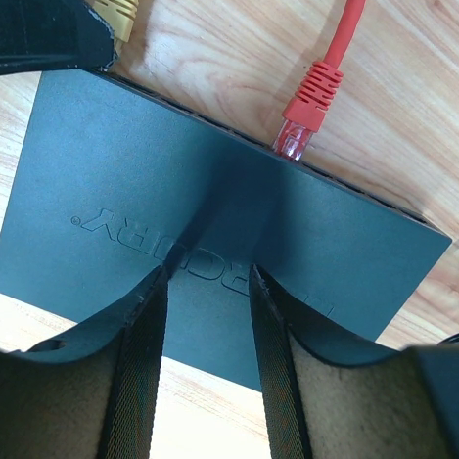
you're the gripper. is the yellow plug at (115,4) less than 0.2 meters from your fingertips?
Yep.

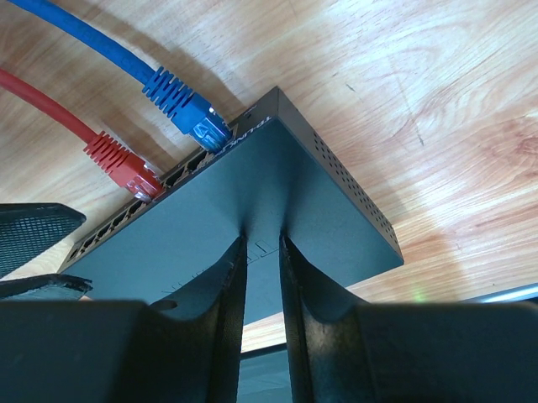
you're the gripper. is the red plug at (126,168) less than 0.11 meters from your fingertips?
Yep.

